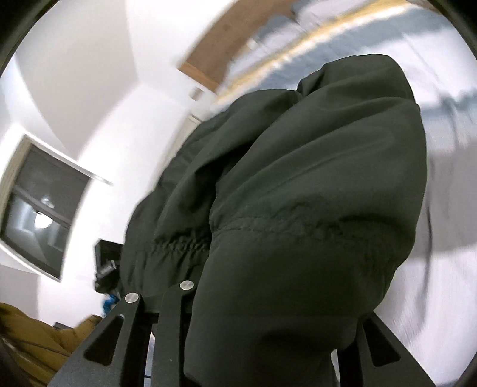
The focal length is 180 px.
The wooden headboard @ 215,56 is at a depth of 115.4 cm.
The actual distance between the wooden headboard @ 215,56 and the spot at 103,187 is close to 142.6 cm.
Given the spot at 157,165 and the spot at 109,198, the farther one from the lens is the spot at 157,165.
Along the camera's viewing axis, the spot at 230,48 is 105.9 cm out.
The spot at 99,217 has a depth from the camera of 118.9 cm.
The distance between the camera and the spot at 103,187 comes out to 124.0 cm.
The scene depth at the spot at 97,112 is 117.5 cm.
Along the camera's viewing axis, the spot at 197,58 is 118.8 cm out.
